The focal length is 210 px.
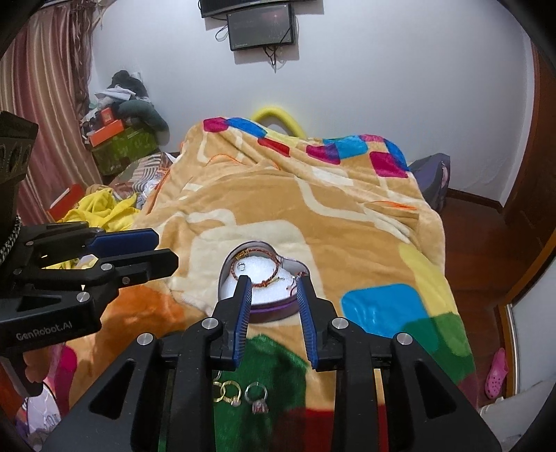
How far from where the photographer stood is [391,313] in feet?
0.66

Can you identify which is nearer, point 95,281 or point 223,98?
point 95,281

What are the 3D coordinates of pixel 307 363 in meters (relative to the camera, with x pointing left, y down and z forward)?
(-0.032, 0.119, 0.164)

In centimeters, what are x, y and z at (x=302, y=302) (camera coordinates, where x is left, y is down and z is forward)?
(-1.5, 3.5, 9.9)

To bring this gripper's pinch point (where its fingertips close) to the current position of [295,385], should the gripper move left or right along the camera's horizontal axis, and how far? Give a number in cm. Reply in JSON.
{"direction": "right", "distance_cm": 2.0}

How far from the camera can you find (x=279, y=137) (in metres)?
0.73

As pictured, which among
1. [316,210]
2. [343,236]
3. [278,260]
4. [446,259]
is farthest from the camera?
[446,259]

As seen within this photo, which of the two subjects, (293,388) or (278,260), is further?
(278,260)

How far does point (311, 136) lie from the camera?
133.2 centimetres

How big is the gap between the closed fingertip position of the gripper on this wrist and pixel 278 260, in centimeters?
13.0

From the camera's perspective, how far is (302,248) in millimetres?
292

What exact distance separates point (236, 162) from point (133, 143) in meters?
1.34

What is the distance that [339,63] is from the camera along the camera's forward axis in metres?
0.94

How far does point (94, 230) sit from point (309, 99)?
137.8cm

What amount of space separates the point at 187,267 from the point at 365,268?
0.24 meters

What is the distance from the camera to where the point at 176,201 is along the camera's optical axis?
0.41 metres

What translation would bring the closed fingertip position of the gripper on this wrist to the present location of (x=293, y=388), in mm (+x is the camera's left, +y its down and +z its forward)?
(-19, 104, 23)

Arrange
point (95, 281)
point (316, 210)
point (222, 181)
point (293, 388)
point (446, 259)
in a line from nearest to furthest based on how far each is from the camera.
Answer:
point (95, 281)
point (293, 388)
point (316, 210)
point (222, 181)
point (446, 259)

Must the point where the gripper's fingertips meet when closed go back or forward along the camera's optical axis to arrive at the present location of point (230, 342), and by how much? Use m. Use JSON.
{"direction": "back", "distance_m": 0.059}

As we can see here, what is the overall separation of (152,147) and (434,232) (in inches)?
77.30

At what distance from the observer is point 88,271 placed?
8.1cm

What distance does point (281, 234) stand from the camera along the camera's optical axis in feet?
1.02

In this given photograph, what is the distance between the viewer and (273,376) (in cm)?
16.4

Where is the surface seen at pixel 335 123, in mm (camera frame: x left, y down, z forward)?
(-416, -693, 1227)

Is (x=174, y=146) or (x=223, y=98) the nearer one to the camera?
(x=223, y=98)

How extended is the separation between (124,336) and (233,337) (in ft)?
0.60

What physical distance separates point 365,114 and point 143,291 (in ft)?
4.67
